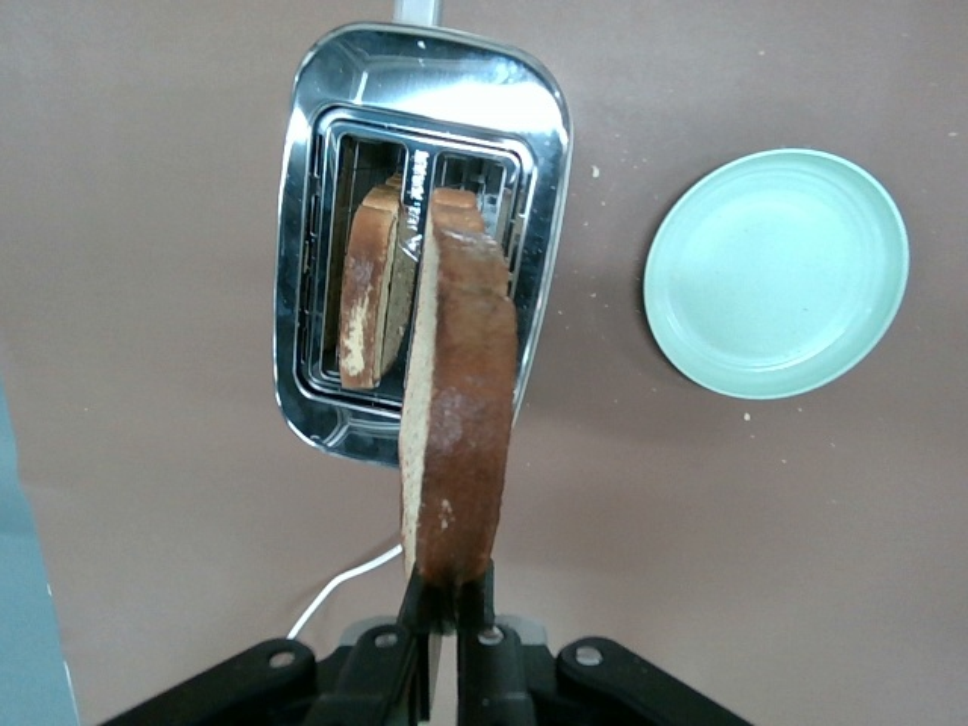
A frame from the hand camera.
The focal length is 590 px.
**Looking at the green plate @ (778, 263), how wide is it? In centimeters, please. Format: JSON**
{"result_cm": 19.7}

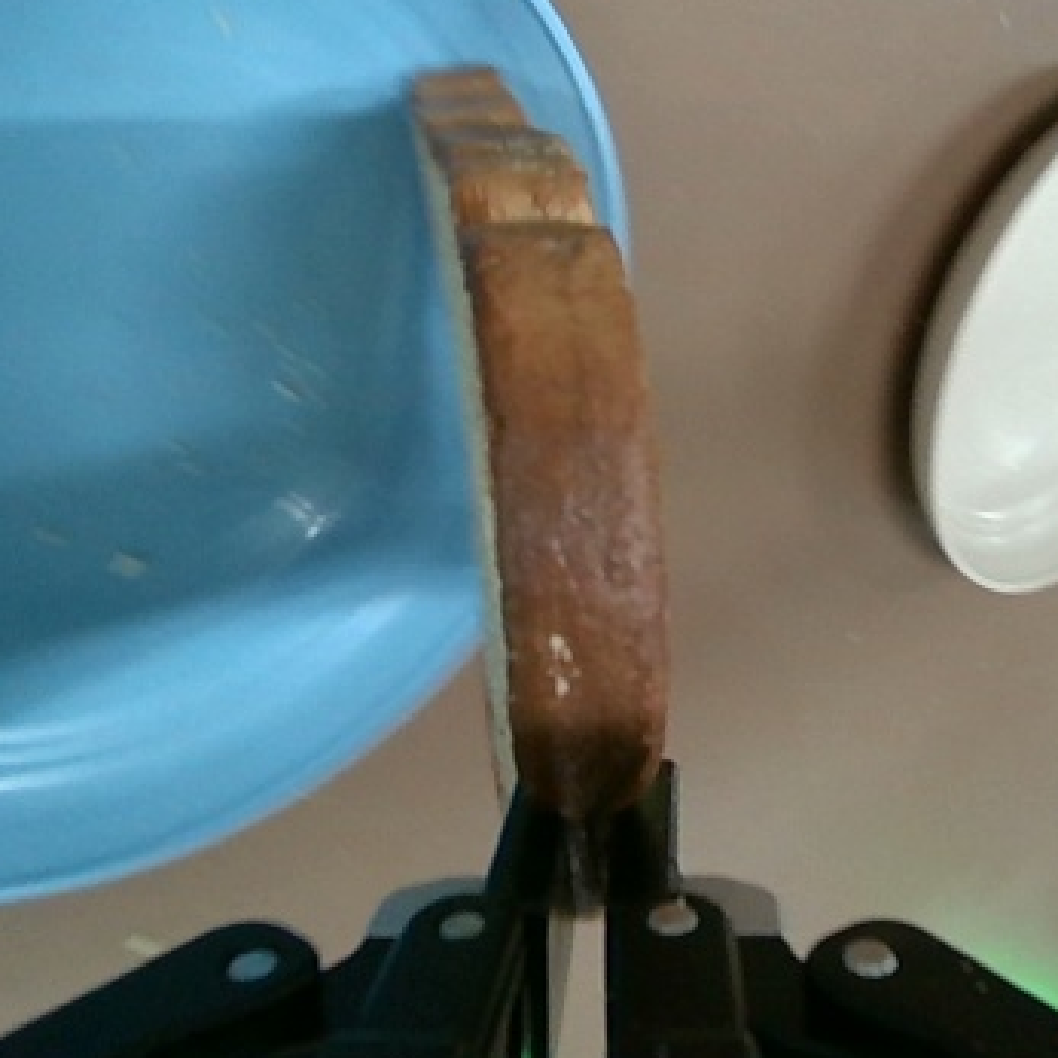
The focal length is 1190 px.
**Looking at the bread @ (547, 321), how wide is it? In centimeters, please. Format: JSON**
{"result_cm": 2.0}

